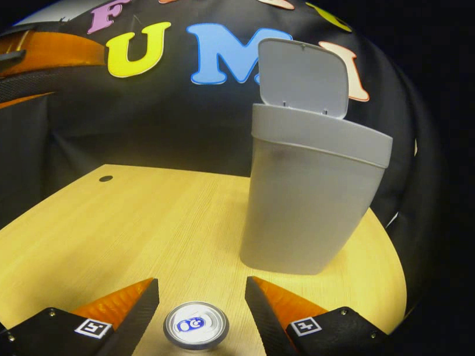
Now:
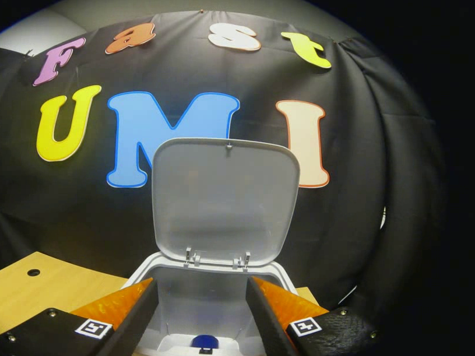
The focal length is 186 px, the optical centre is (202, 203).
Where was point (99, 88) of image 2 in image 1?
[168, 23]
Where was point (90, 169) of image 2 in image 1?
[171, 74]
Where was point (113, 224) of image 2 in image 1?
[195, 119]
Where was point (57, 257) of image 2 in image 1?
[128, 164]
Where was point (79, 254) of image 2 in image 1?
[154, 155]
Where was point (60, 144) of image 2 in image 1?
[137, 63]
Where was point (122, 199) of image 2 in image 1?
[200, 99]
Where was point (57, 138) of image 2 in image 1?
[132, 59]
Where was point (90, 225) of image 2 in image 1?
[170, 124]
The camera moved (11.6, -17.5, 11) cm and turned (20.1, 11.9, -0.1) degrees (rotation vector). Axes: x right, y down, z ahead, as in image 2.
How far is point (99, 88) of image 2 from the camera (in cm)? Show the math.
Match in image 1: (168, 23)
Lens distortion: too large to triangulate
Depth by eye ≈ 40.6 cm
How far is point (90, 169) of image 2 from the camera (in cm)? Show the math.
Match in image 1: (171, 74)
Lens distortion: too large to triangulate
Depth by eye ≈ 45.9 cm
